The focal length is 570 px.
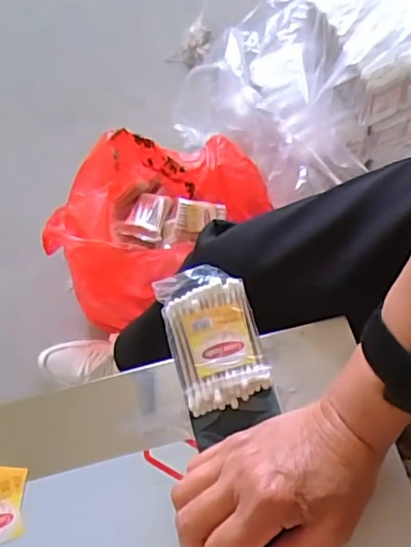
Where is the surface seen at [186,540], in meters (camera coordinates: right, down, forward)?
(-0.011, 0.154, 0.312)

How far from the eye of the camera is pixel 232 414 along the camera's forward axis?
377 mm

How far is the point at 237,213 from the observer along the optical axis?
858 mm

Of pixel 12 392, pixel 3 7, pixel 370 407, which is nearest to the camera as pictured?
pixel 370 407

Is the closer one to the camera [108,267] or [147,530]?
[147,530]

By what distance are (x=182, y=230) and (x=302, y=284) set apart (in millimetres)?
466

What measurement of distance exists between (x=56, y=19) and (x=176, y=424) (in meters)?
1.170

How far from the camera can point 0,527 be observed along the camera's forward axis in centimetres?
35.1

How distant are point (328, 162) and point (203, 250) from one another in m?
0.429

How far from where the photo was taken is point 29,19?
1.279 metres

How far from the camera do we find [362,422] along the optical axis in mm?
314

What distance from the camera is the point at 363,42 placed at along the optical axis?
804 mm

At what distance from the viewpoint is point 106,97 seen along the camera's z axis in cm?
137.1

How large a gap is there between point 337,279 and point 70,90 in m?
1.048

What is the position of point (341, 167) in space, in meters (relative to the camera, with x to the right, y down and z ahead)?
(0.184, -0.140, 0.793)

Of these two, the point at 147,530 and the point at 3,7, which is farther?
the point at 3,7

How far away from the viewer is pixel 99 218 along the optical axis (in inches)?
31.54

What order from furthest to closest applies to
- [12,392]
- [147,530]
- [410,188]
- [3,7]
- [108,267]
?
1. [3,7]
2. [12,392]
3. [108,267]
4. [410,188]
5. [147,530]

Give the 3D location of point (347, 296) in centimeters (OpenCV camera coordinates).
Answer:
(9.9, 1.7, 39.8)

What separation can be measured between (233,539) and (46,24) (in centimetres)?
125.4

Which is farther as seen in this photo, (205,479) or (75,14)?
(75,14)

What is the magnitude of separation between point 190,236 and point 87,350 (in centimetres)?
22.3

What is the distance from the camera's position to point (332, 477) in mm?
307
